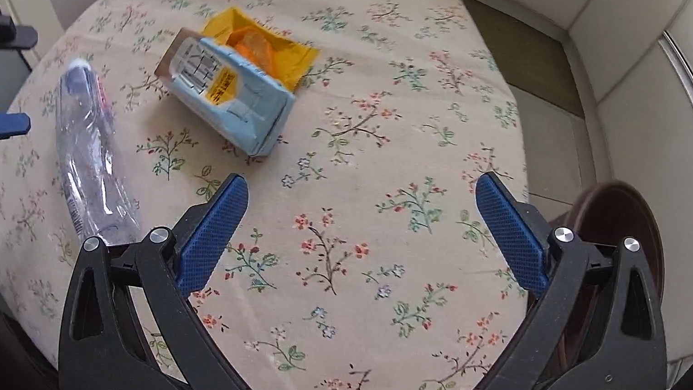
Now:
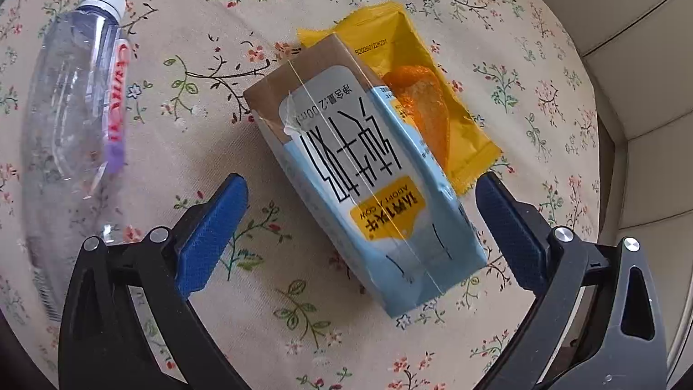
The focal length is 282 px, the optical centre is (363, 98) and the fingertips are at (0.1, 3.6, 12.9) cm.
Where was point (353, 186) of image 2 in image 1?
[204, 84]
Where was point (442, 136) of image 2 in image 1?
[267, 56]
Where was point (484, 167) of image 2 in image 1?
[310, 65]
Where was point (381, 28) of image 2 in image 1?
[223, 22]
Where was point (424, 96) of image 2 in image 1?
[251, 40]
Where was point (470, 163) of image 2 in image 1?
[299, 65]
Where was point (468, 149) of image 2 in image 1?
[296, 59]
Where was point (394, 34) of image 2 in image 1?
[232, 20]
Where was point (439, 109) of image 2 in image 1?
[264, 44]
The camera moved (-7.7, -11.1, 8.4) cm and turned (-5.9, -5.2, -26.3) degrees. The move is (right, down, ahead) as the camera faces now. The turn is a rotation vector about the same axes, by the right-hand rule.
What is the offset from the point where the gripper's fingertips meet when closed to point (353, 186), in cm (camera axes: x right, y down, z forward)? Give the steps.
Match in image 1: (204, 84)
Lens distortion: too large to triangulate
Depth ≈ 10.5 cm
Right of the camera = (x - centre x) * depth / focal length = (353 - 363) * 10.5 / 282 = -0.4 cm
Down from the camera = (y - centre y) * depth / focal length = (186 - 98) * 10.5 / 282 = 3.3 cm
From the fingertips = (right, down, depth) - fingertips = (-0.4, 3.3, 10.5) - (0.1, 3.6, 12.9) = (-0.5, -0.3, -2.4) cm
Between the fingers? yes
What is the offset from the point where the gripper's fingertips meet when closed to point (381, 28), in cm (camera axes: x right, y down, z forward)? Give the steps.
Match in image 1: (223, 22)
Lens distortion: too large to triangulate
Depth ≈ 16.9 cm
Right of the camera = (x - centre x) * depth / focal length = (381 - 363) * 16.9 / 282 = 1.1 cm
Down from the camera = (y - centre y) * depth / focal length = (28 - 98) * 16.9 / 282 = -4.2 cm
From the fingertips = (right, down, depth) - fingertips = (1.1, -4.2, 16.9) - (0.1, 3.6, 12.9) = (1.0, -7.8, 4.0) cm
Between the fingers? no
